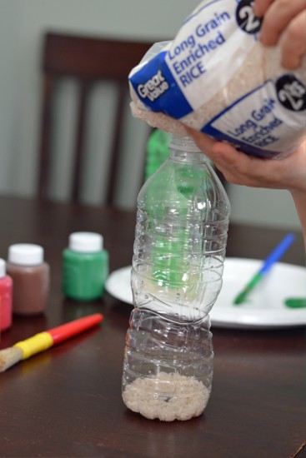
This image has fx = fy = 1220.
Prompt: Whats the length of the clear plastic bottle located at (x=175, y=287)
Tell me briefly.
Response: I'd put the clear plastic bottle located at (x=175, y=287) at 24 centimetres.

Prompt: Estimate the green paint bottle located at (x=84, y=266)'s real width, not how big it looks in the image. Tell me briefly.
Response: roughly 4 centimetres

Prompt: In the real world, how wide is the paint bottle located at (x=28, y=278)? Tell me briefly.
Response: Best guess: 3 centimetres.

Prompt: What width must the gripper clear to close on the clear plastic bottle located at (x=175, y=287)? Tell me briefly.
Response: roughly 7 centimetres

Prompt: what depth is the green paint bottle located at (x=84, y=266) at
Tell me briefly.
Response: 119 centimetres, roughly.

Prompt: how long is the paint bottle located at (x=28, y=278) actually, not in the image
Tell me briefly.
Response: 7 centimetres, roughly.

